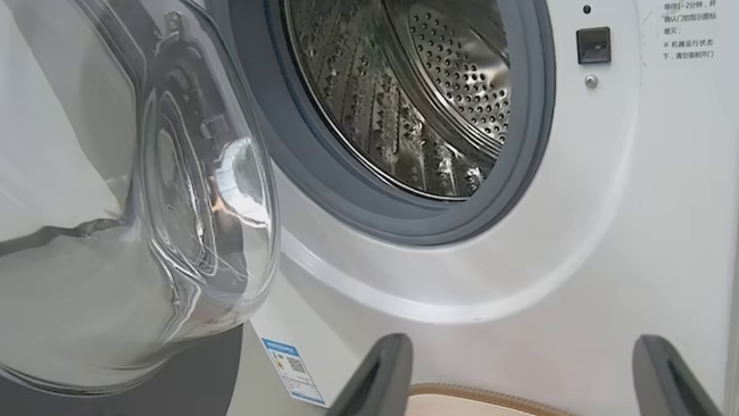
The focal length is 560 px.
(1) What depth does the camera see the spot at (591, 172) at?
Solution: Approximately 40.3 cm.
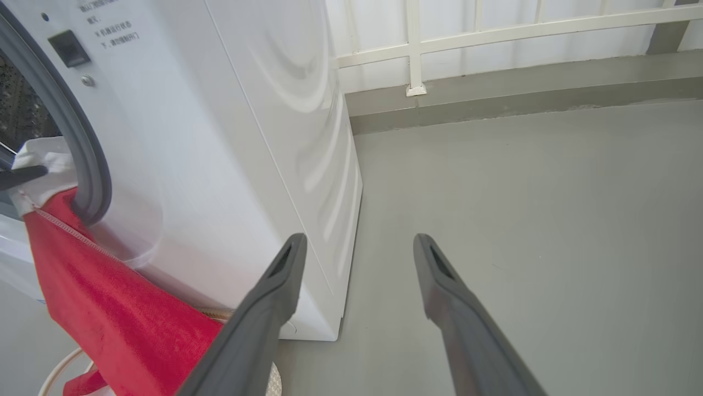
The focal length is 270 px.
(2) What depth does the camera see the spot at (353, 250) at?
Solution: Approximately 62.8 cm.
